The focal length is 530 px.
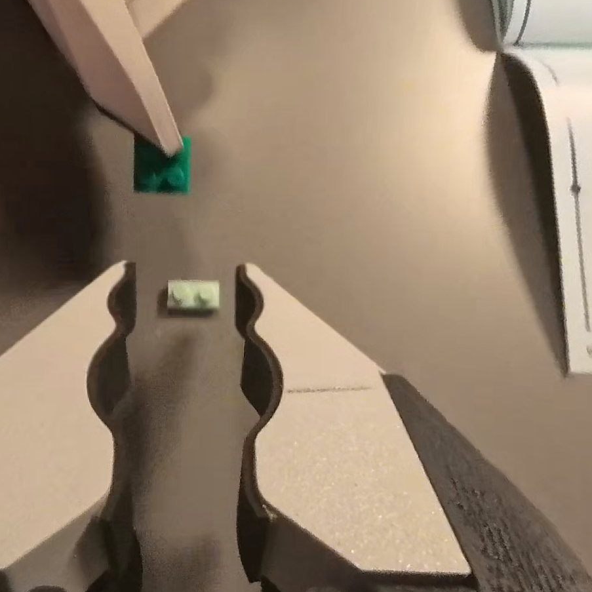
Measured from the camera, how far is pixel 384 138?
197 millimetres

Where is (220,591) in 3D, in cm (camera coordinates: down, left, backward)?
(8.1, 2.2, -14.0)

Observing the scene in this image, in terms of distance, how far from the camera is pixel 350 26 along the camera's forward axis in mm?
210

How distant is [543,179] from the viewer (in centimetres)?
20.4

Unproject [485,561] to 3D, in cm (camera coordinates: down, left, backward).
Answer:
(3.3, -2.2, -7.0)

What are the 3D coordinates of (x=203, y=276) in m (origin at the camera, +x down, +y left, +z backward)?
(-0.006, 0.031, -0.167)

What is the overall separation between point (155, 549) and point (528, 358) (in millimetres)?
127

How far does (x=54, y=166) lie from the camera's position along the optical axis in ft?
0.548

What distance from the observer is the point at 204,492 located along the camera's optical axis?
0.147 metres

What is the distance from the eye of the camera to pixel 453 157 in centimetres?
20.0

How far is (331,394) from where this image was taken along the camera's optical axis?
0.093 m

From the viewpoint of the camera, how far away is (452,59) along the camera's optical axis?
21.4 cm

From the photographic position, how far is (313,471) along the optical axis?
0.078 meters
